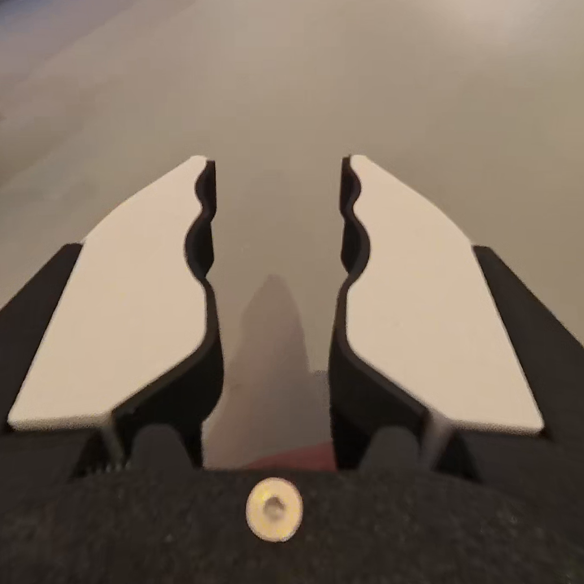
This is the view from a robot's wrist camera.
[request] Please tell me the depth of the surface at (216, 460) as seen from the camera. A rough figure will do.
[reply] The camera sees the surface at (216, 460) at a depth of 17 centimeters.
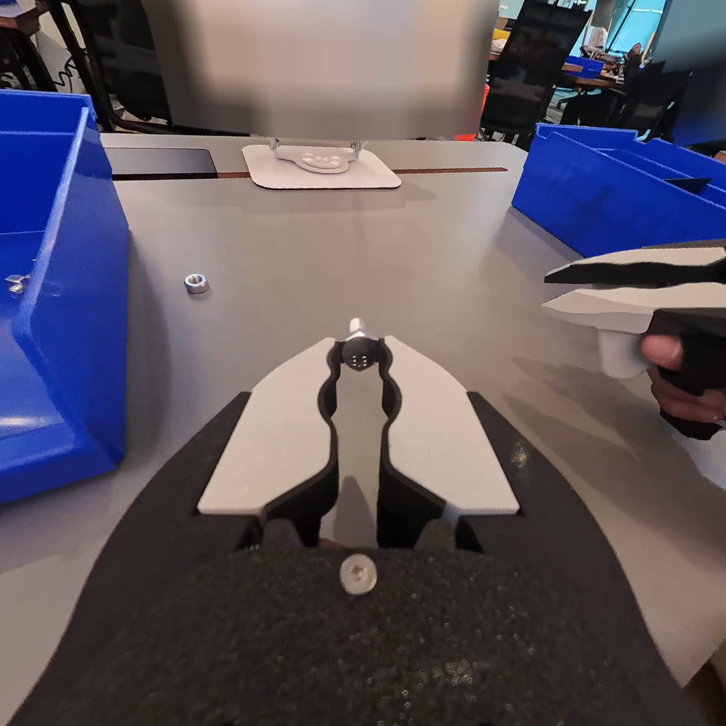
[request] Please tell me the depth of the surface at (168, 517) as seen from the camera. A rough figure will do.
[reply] The camera sees the surface at (168, 517) at a depth of 6 centimeters.
